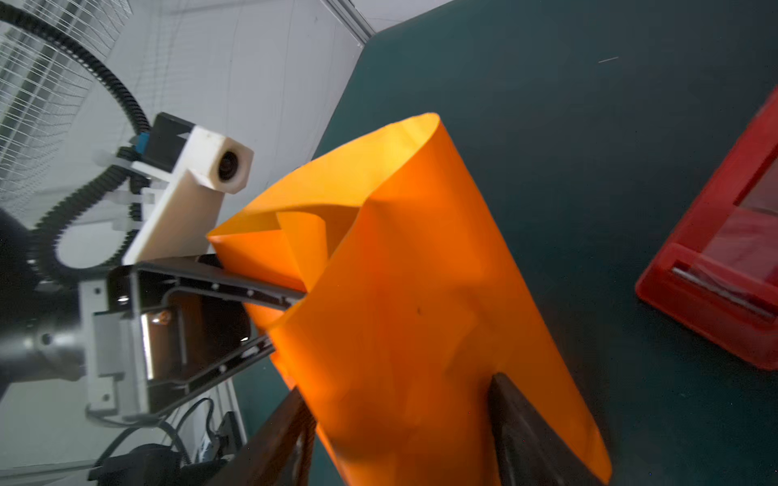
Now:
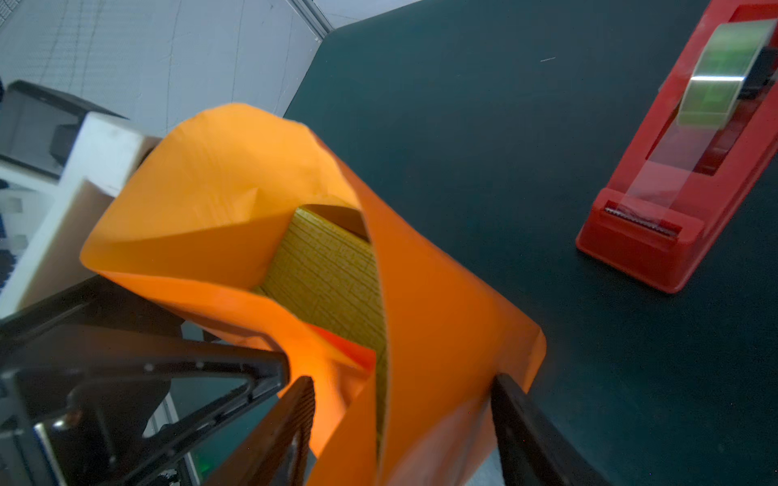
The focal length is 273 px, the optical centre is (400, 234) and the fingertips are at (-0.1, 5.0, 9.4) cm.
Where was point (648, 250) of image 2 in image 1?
[731, 323]
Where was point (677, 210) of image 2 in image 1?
[775, 285]
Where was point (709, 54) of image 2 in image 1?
out of view
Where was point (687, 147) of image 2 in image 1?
out of view
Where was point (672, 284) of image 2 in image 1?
[764, 362]
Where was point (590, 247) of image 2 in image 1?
[654, 299]
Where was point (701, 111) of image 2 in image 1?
out of view
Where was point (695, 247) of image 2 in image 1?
out of view
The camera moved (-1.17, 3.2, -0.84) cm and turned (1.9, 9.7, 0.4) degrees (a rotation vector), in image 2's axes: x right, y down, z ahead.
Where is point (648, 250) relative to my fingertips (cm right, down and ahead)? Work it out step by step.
In image 1: (731, 323)
Lens distortion: small
With the camera's turn undone = (731, 323) rotated by (-1.9, -9.7, -0.4) degrees = (638, 316)
Parallax in y = 316 - 250 = 66 px
Pixels from centre = 316 - 234 = 82 px
Depth = (focal length * move down - pixels from centre * move ahead) / parallax = (273 * 3.2 - 82 * (-0.84)) / 66 = (873.6 - (-68.88)) / 66 = 942.48 / 66 = 14.3 cm
Right of the camera = (x - centre x) * depth / focal length = (648 - 400) * 14.3 / 273 = 13.0 cm
Down from the camera = (y - centre y) * depth / focal length = (250 - 234) * 14.3 / 273 = 0.8 cm
From the fingertips = (right, down, depth) - fingertips = (13.0, 0.8, 14.3) - (-0.1, 5.0, 9.4) = (13.1, -4.2, 4.9) cm
Between the fingers? no
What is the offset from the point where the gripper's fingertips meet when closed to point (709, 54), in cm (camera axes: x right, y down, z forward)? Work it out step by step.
In image 1: out of view, so can't triangulate
Estimated depth ~ 14.2 cm
Right of the camera ~ 16.2 cm
Down from the camera ~ -8.9 cm
From the fingertips = (right, down, depth) - fingertips = (16.2, -8.9, 14.2) - (-0.1, 5.0, 9.4) = (16.3, -13.9, 4.8) cm
Between the fingers? no
